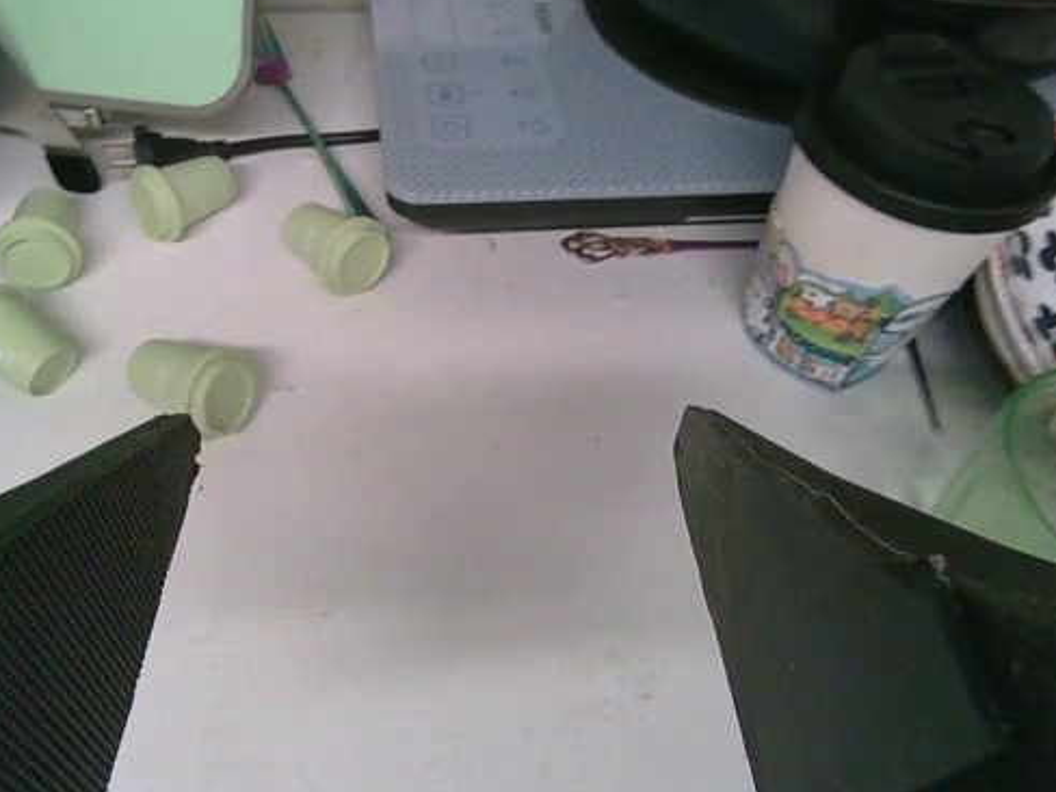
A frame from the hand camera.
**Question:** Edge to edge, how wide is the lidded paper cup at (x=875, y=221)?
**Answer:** 8.8 centimeters

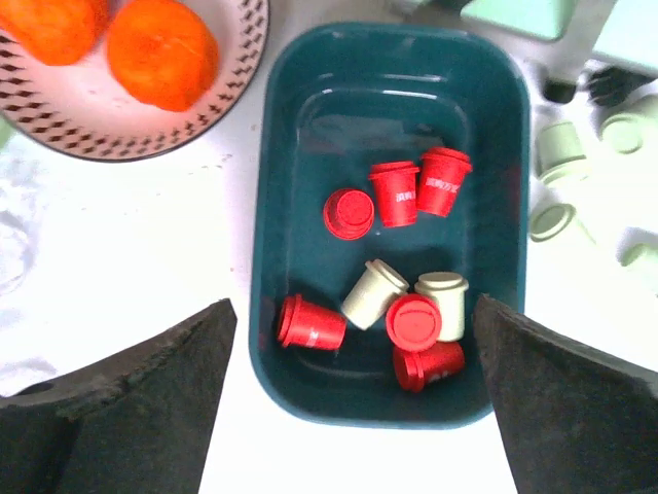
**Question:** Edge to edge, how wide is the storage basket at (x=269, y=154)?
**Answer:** 16.1 centimeters

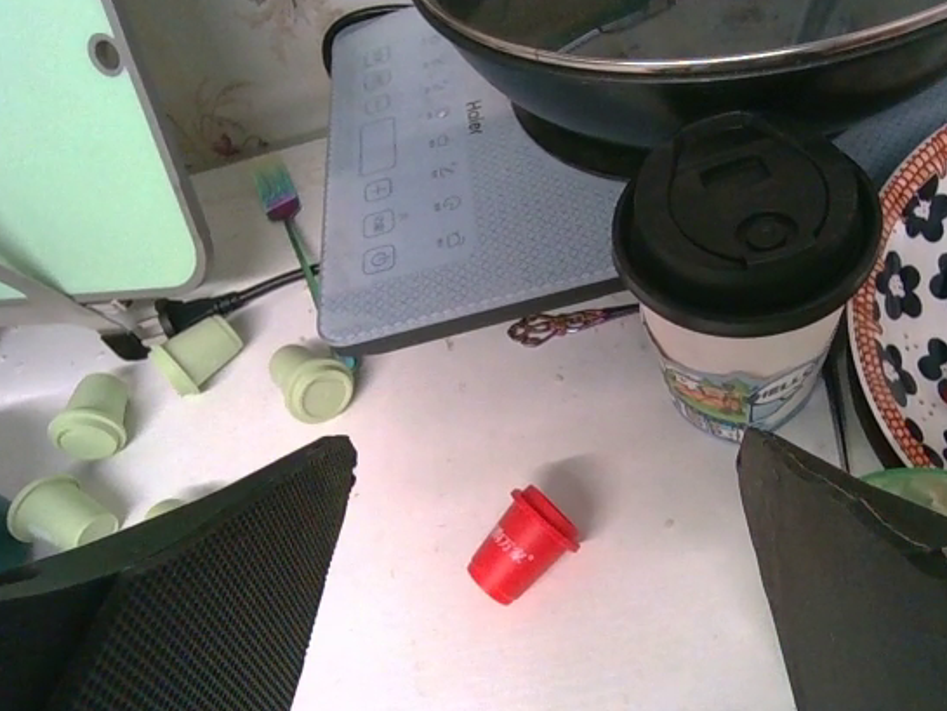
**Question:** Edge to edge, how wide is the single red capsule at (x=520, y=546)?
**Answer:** 2.8 centimeters

